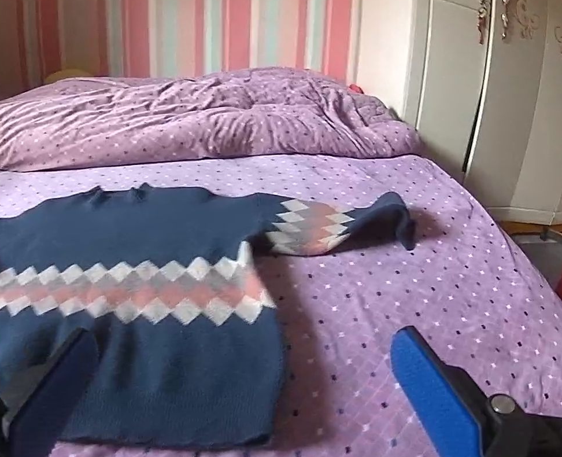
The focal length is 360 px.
Comparing pixel (466, 98) with pixel (462, 356), the object at greater depth is pixel (466, 98).
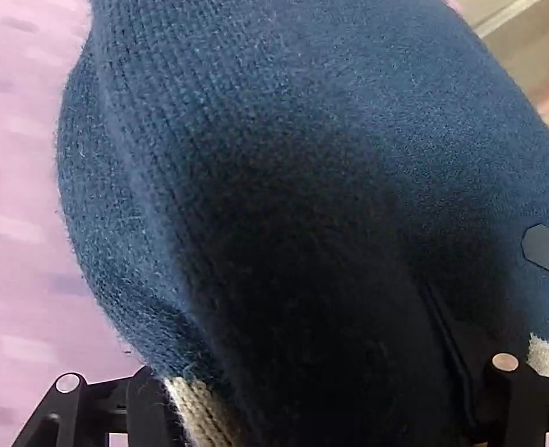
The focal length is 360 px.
Comparing pixel (226, 264) with pixel (512, 41), the object at greater depth is pixel (512, 41).
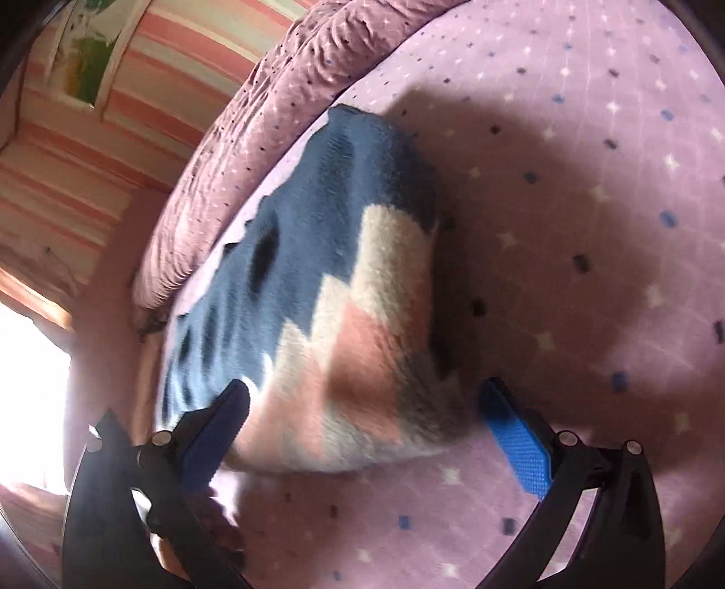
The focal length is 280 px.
Comparing pixel (275, 225) with the sweater at pixel (335, 295), the object at greater depth is pixel (275, 225).
